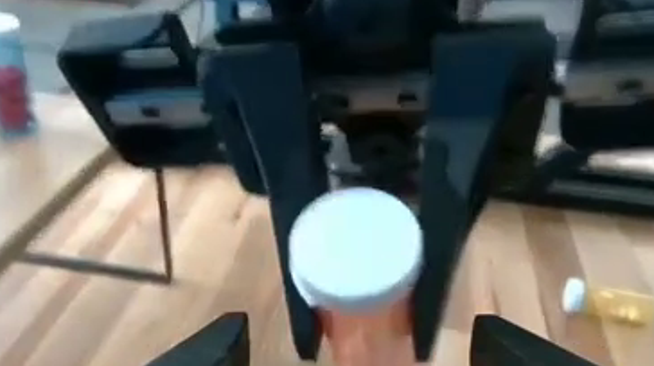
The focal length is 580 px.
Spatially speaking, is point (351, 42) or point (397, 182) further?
point (397, 182)

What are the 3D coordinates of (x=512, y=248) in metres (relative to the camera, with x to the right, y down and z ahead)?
(0.167, 0.060, 0.522)

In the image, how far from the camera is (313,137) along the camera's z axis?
15.4 cm

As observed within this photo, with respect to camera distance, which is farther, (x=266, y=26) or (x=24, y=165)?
(x=24, y=165)

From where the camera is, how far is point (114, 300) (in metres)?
0.430

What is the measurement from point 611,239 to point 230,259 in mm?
352

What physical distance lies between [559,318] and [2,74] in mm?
411

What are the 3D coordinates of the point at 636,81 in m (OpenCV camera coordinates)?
(0.089, -0.029, 0.170)

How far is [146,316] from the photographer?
1.365ft

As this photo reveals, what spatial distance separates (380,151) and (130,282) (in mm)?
313

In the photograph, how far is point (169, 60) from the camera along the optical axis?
0.589ft

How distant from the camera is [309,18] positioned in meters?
0.171

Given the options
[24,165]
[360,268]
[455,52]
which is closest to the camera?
[360,268]

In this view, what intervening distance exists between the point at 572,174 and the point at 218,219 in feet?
1.188

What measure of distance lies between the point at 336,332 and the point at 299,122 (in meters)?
0.056

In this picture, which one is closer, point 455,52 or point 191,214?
point 455,52

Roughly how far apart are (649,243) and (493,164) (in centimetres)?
47.3

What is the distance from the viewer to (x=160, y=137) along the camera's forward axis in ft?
0.666

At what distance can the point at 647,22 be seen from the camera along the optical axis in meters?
0.160

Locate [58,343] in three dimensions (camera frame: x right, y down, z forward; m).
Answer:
(-0.185, 0.110, 0.387)

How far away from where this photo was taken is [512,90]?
0.505 ft

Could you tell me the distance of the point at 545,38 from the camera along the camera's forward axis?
0.510ft

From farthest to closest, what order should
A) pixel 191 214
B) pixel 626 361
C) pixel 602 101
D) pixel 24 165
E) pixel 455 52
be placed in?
pixel 191 214 → pixel 626 361 → pixel 24 165 → pixel 602 101 → pixel 455 52
